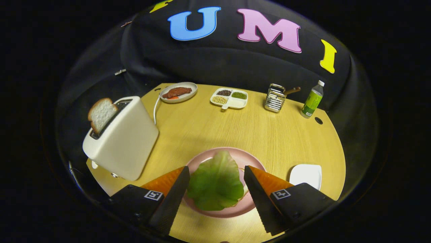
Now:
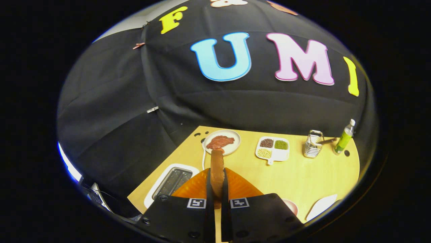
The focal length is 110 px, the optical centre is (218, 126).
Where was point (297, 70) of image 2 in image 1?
[260, 34]
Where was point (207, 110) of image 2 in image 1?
[170, 68]
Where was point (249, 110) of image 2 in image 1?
[210, 65]
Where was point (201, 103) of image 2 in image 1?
[165, 61]
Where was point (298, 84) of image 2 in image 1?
[260, 46]
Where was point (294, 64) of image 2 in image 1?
[258, 30]
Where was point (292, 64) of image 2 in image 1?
[256, 30]
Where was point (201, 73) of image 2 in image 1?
[169, 35]
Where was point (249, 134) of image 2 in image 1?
[207, 86]
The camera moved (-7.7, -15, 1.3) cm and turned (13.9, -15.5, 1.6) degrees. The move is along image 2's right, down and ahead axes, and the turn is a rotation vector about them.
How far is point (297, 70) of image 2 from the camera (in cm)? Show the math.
In image 1: (260, 34)
Lens distortion: too large to triangulate
Estimated depth ≈ 35.9 cm
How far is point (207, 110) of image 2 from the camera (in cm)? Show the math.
In image 1: (170, 68)
Lens distortion: too large to triangulate
Estimated depth ≈ 73.5 cm
